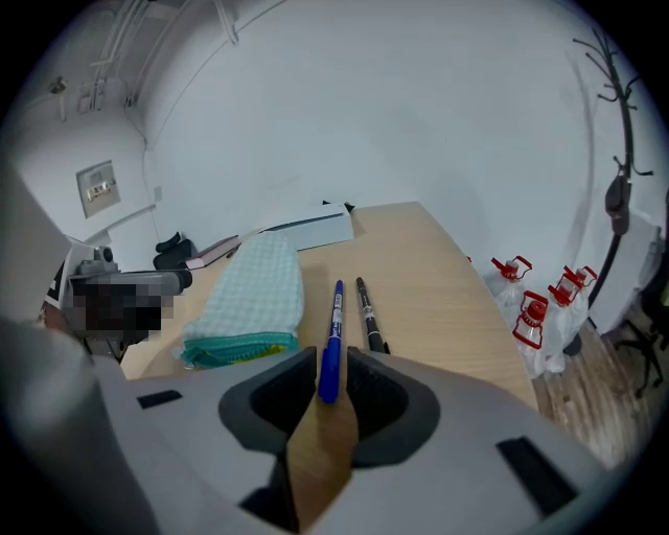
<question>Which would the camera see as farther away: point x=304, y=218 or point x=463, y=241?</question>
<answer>point x=463, y=241</answer>
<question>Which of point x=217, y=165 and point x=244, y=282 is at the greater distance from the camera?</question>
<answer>point x=217, y=165</answer>
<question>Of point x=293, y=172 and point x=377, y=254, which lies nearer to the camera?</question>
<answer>point x=377, y=254</answer>
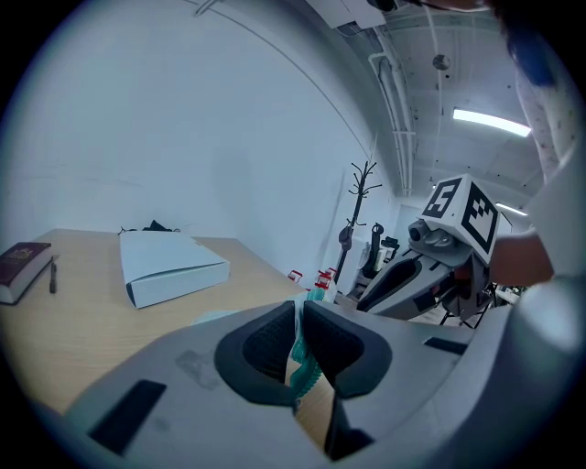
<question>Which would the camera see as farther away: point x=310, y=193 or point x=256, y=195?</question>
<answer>point x=310, y=193</answer>
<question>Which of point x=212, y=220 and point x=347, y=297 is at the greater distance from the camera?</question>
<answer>point x=347, y=297</answer>
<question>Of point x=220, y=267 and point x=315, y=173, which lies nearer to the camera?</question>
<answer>point x=220, y=267</answer>
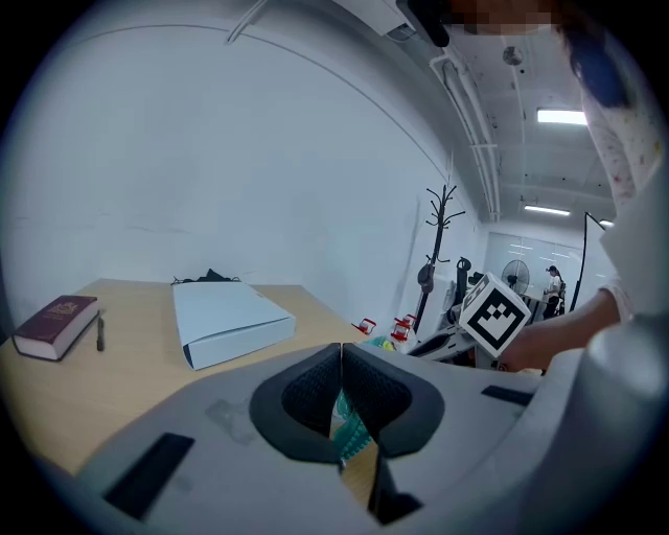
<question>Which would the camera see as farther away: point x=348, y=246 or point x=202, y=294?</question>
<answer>point x=348, y=246</answer>
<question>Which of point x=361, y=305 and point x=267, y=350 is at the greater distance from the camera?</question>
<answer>point x=361, y=305</answer>
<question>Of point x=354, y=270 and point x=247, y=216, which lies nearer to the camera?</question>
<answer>point x=247, y=216</answer>
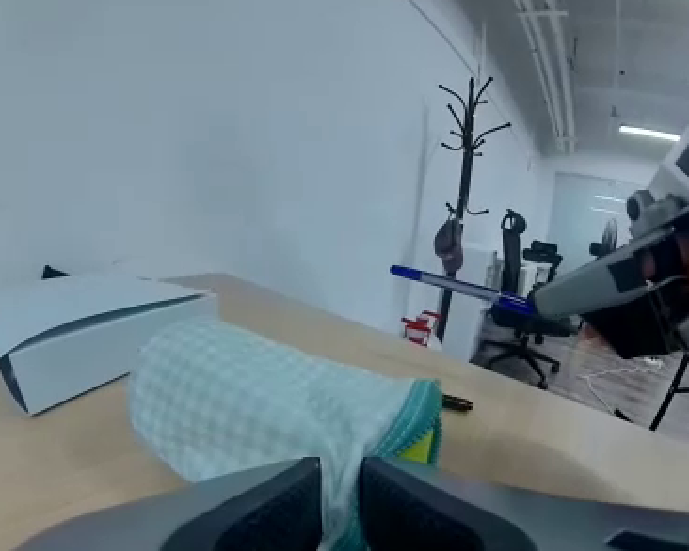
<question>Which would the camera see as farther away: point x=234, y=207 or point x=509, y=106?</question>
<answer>point x=509, y=106</answer>
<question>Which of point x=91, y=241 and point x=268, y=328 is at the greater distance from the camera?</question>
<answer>point x=91, y=241</answer>
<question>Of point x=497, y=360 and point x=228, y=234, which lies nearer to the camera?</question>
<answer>point x=228, y=234</answer>
